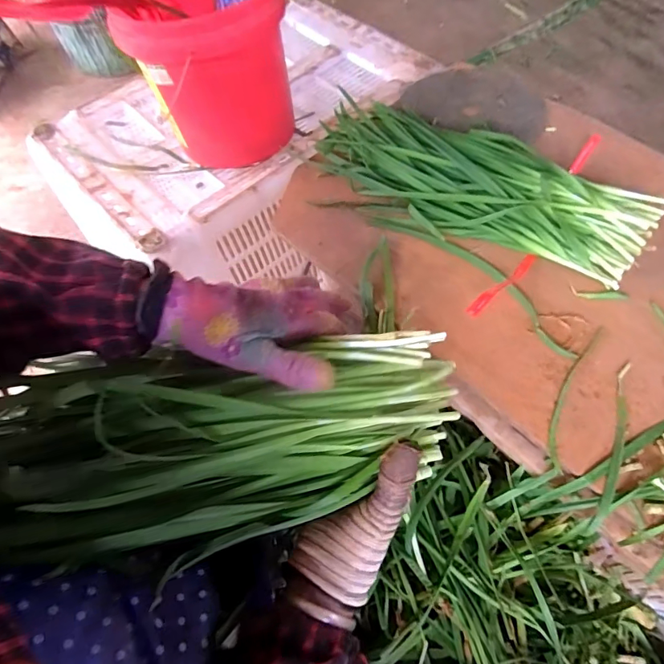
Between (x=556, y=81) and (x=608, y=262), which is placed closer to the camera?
(x=608, y=262)

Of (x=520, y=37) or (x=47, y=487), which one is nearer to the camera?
(x=47, y=487)

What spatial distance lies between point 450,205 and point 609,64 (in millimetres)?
1274

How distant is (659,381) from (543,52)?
137.7cm

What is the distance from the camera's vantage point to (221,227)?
0.648 meters

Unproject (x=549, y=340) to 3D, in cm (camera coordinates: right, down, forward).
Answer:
(22.7, 0.9, 46.5)

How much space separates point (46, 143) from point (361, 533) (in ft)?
2.484

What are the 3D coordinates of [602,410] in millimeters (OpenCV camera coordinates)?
(260, 76, 422)

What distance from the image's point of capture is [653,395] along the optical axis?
42.5cm

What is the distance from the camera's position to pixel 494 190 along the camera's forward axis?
0.538 metres

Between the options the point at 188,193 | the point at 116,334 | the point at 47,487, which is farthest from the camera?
the point at 188,193

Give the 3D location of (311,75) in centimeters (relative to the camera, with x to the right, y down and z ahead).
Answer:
(-2.8, -42.9, 81.4)

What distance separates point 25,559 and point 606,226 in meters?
0.572

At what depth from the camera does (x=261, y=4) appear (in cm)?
54.3

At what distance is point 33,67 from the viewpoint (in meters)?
1.622

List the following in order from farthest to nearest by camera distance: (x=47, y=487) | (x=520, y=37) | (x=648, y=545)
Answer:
(x=520, y=37), (x=648, y=545), (x=47, y=487)

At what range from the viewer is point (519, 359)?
18.10 inches

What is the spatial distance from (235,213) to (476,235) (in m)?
0.321

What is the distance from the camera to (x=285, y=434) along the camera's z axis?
1.008 feet

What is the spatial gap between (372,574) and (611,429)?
0.263 m

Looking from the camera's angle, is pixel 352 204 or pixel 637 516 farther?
pixel 352 204

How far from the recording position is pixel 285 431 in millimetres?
308

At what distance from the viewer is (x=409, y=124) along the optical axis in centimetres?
61.7
